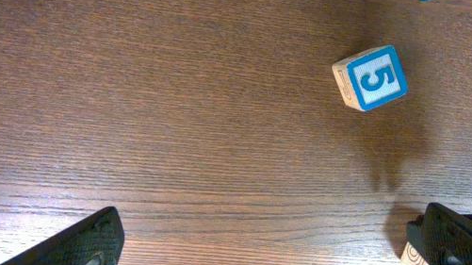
The blue-faced cube at x=369, y=74 lies ahead of the gripper tips, along the gripper axis, by 10 cm.
For the fingers to line up with the blue-faced cube at x=369, y=74, the hand should shift 5 cm to the right.
